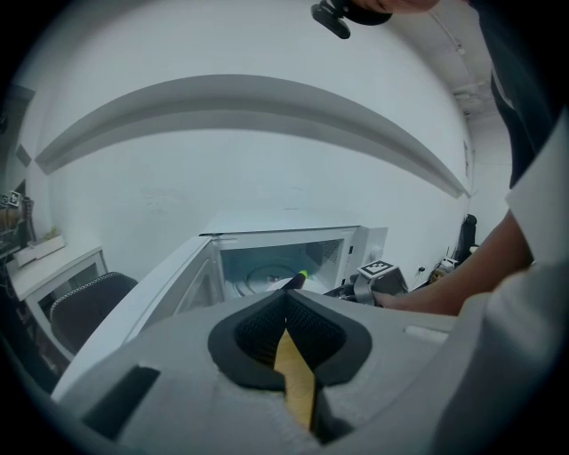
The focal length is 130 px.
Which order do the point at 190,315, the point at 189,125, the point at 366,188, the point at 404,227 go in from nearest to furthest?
the point at 190,315 < the point at 189,125 < the point at 366,188 < the point at 404,227

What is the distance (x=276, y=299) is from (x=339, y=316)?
0.044 m

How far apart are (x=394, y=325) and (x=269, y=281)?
39.6 centimetres

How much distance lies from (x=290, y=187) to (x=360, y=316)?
1.995 ft

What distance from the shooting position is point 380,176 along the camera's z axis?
75.5 centimetres

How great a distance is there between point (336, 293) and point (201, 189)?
62.4cm

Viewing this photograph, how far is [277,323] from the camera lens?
9.0cm

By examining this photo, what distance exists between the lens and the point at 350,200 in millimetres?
722

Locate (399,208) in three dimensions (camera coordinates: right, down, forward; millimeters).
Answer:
(892, -141, 862)

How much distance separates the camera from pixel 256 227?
0.259 metres

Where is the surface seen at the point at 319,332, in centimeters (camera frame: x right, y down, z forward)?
(2.1, 6.5, 6.7)

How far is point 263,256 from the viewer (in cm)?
50.9

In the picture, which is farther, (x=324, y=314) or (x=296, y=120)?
(x=296, y=120)

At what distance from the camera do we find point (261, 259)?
0.508 meters

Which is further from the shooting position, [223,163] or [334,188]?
[334,188]

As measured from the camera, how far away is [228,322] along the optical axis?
0.197ft

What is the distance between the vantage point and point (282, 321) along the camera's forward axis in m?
0.095

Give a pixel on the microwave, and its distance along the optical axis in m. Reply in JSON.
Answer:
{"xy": [356, 252], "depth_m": 0.337}
